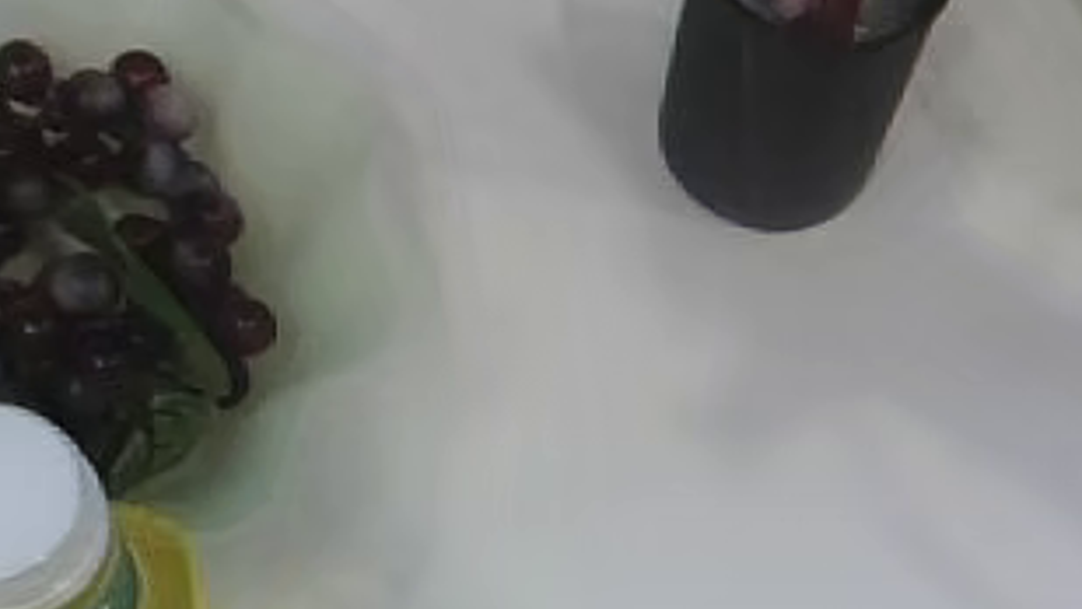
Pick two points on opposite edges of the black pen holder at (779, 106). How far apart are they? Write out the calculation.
Real span ≈ 7.8 cm
Opposite edges: (676, 24), (910, 67)
Span in pixels = √((910 − 676)² + (67 − 24)²) = 238 px
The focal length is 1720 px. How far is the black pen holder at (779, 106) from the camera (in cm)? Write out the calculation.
Distance = focal length × real span ÷ span in pixels = 1720 × 7.8 ÷ 238 = 56.4 cm
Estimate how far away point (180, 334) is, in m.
0.504
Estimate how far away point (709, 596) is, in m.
0.559
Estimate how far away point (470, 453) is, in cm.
56.8
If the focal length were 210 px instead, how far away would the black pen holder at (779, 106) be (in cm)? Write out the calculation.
Distance = focal length × real span ÷ span in pixels = 210 × 7.8 ÷ 238 = 6.9 cm
